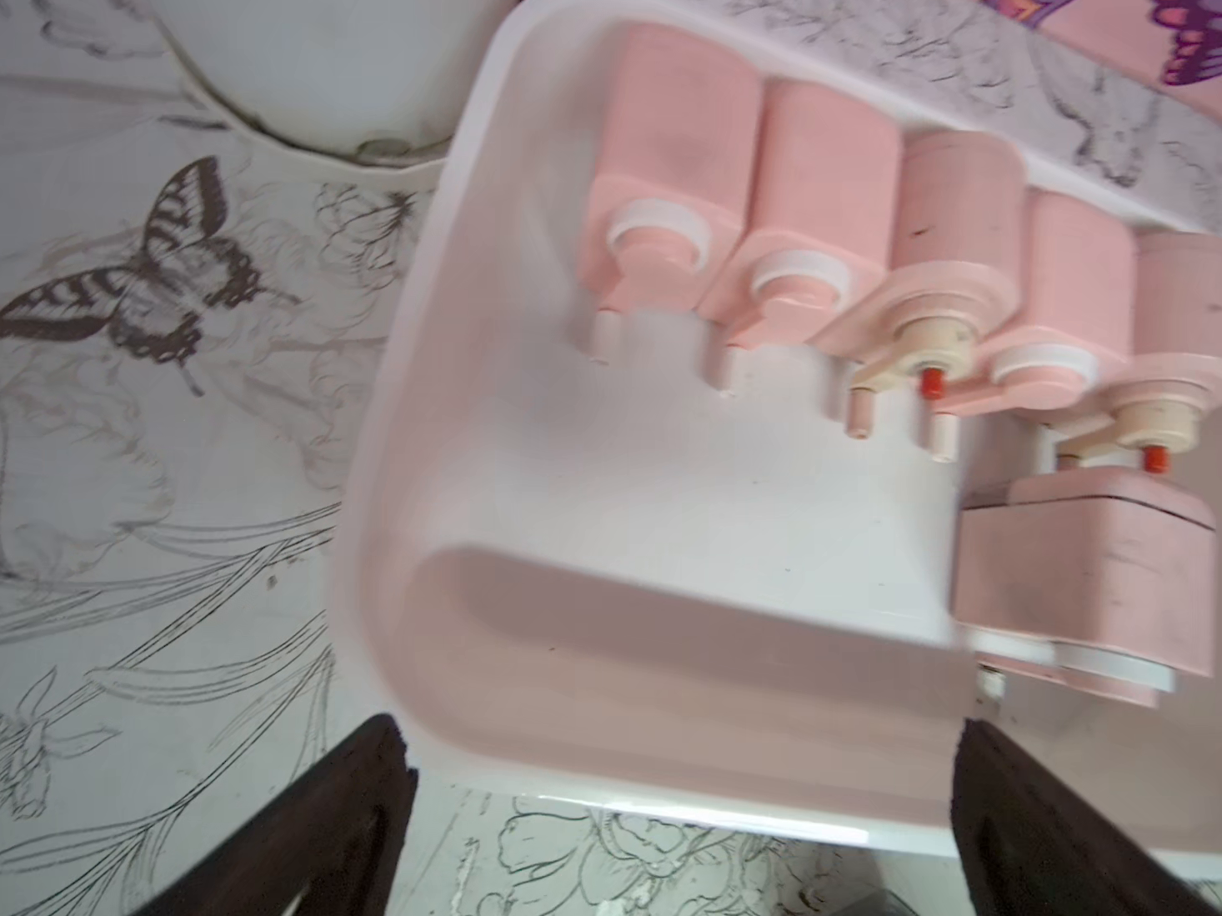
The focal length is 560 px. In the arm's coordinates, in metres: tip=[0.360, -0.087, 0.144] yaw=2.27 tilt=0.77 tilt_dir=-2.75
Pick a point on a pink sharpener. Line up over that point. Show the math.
Pink sharpener: pixel (1084, 569)
Spot straight below the gripper: (587, 660)
Gap right in the image ≈ 0.169 m
Gap up in the image ≈ 0.030 m
Image right, in the arm's axes = (cos(yaw), sin(yaw)) = (cos(2.27), sin(2.27)) = (-0.644, 0.765)
Image up, in the arm's axes = (-sin(yaw), cos(yaw)) = (-0.765, -0.644)
Move = gap right × image right + gap up × image up = 0.169 × (-0.644, 0.765) + 0.030 × (-0.765, -0.644) = (-0.132, 0.110) m
Goal = tip + move = (0.360, -0.087) + (-0.132, 0.110) = (0.228, 0.023) m
Distance to move = √((-0.132)² + 0.110²) = 0.172 m
Already lined up (within 0.02 m)? 0.172 ≥ 0.02, so no
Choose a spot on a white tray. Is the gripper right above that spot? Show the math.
White tray: pixel (638, 600)
Spot straight below the gripper: (587, 660)
Gap right in the image ≈ 0.020 m
Gap up in the image ≈ 0.021 m
Image right, in the arm's axes = (cos(yaw), sin(yaw)) = (cos(2.27), sin(2.27)) = (-0.644, 0.765)
Image up, in the arm's axes = (-sin(yaw), cos(yaw)) = (-0.765, -0.644)
Move = gap right × image right + gap up × image up = 0.020 × (-0.644, 0.765) + 0.021 × (-0.765, -0.644) = (-0.029, 0.002) m
Goal = tip + move = (0.360, -0.087) + (-0.029, 0.002) = (0.331, -0.085) m
Distance to move = √((-0.029)² + 0.002²) = 0.029 m
Lined up (within 0.02 m)? 0.029 ≥ 0.02, so no
